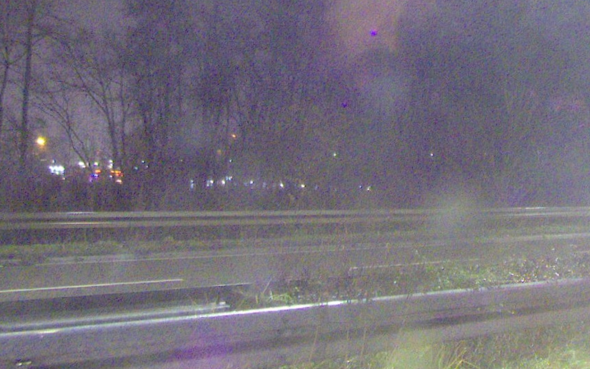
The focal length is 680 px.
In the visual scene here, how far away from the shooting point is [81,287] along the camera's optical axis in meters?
8.51

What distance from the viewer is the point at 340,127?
23.7m

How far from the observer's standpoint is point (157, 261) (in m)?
11.7

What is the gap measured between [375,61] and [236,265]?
4848 centimetres

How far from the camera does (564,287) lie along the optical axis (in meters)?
4.60

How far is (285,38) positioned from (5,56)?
49.9ft

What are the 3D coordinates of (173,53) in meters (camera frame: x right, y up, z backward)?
(-7.26, 7.56, -40.75)

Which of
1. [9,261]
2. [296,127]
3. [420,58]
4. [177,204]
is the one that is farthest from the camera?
[420,58]

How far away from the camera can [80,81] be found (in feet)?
203

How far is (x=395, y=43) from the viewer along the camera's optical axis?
5714 cm

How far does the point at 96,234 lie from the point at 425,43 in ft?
141

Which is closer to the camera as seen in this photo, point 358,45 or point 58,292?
point 58,292

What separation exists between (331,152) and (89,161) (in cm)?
811

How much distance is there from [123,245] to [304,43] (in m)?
34.5

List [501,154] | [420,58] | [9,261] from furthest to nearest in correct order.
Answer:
[420,58], [501,154], [9,261]

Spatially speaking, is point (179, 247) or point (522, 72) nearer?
point (179, 247)

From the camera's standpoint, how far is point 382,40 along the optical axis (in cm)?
5741

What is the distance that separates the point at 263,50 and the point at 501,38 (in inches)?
717

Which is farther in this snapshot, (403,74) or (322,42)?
(403,74)

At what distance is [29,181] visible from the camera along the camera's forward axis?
1835 centimetres

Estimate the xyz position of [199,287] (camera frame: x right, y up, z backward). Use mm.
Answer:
(-1178, -1225, -8450)

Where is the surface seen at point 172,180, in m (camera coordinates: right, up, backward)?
(-3.23, 0.12, -18.08)

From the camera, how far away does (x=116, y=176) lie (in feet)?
57.3
